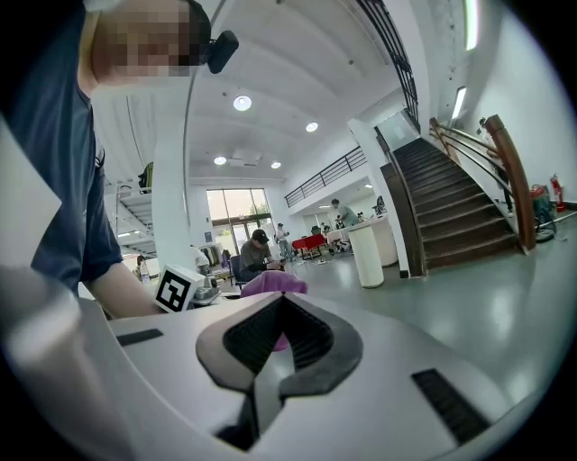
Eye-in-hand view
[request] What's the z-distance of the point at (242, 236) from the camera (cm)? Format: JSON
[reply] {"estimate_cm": 674.6}
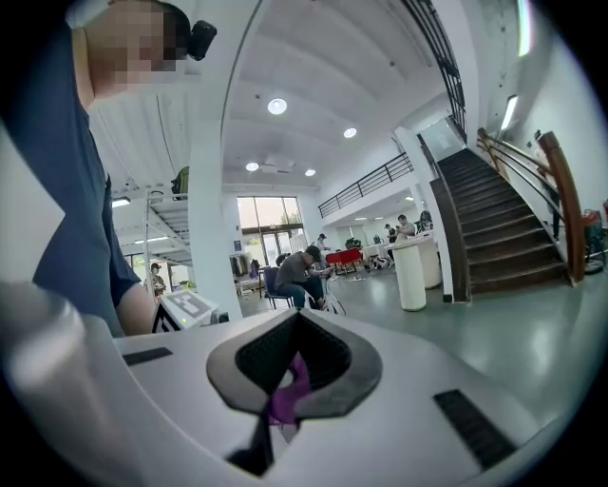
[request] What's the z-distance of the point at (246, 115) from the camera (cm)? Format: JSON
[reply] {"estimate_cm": 361.4}
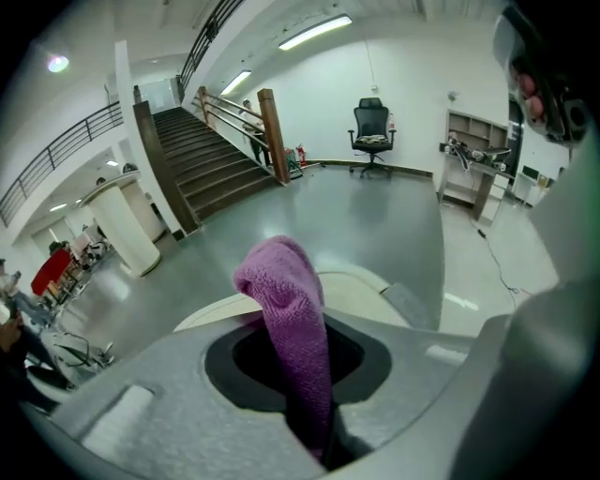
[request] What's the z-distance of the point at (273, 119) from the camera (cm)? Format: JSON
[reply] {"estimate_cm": 150.2}
